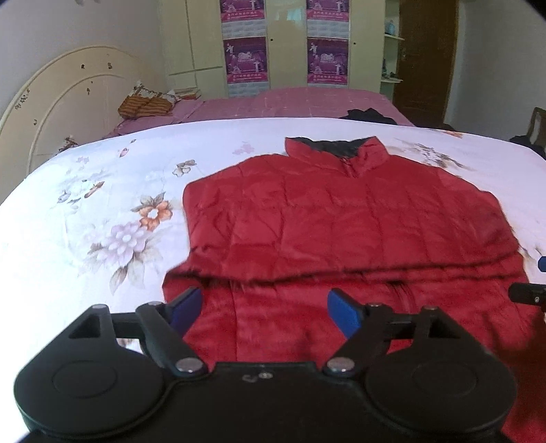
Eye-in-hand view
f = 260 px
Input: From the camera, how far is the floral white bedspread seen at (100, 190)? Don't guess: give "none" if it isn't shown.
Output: 37.9cm.
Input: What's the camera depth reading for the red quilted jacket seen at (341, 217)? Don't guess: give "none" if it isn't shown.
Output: 27.3cm.
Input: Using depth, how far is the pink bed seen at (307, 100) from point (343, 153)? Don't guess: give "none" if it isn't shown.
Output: 125.7cm.
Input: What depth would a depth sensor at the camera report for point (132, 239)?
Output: 28.6cm.
